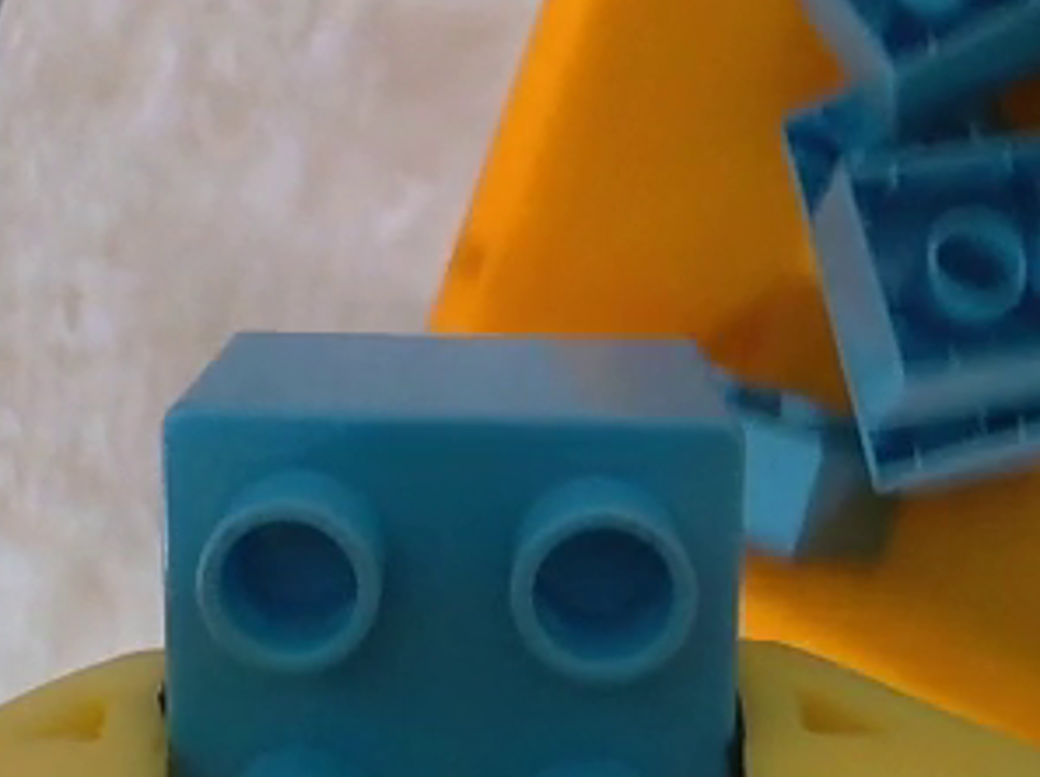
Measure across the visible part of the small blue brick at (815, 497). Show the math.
Physical span: about 2.5 cm
Edge pixels: (799, 396), (825, 558)
Span in the image = sqrt((825 - 799)^2 + (558 - 396)^2) = 164 px
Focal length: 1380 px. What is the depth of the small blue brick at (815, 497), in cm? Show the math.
Depth = focal length * physical span / span in the image = 1380 * 2.5 / 164 = 21.0 cm
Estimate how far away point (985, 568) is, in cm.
21.9
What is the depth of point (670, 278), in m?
0.22
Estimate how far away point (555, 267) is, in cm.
20.5
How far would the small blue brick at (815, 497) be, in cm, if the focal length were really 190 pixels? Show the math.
Depth = focal length * physical span / span in the image = 190 * 2.5 / 164 = 2.9 cm
